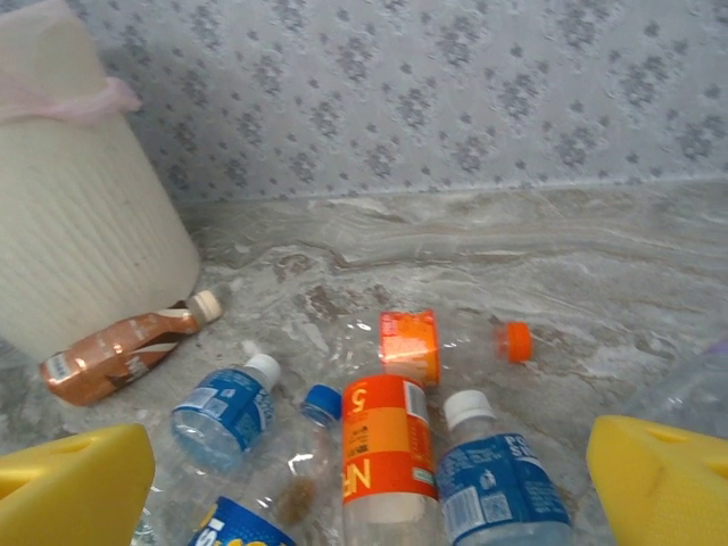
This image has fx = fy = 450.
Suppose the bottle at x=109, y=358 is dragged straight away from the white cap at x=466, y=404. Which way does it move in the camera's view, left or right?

left

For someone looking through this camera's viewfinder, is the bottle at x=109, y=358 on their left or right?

left

